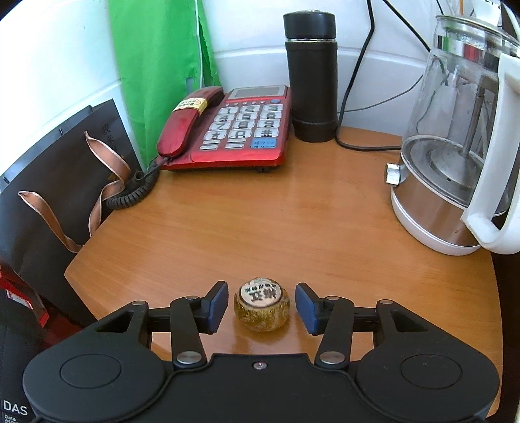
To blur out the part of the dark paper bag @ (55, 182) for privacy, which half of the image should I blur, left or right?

Left

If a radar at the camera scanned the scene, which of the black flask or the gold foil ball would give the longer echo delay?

The black flask

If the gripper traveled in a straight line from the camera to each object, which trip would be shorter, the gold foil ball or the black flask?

The gold foil ball

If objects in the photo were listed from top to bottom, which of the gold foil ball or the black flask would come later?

The gold foil ball

